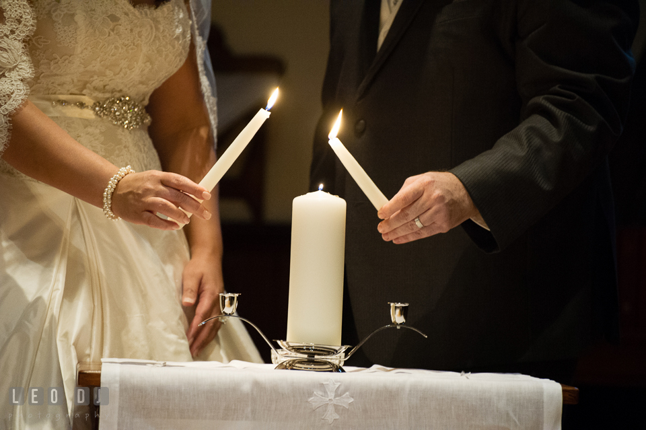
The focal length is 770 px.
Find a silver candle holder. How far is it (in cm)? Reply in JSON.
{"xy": [311, 351], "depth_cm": 101.2}
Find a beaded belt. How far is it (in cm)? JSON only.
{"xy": [94, 108], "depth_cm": 135.1}
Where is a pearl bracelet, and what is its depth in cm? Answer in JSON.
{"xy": [112, 190], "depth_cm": 114.7}
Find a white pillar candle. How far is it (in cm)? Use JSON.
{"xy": [316, 269], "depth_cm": 102.2}
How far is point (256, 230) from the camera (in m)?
1.807
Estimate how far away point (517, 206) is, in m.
1.226
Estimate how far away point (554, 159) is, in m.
1.265
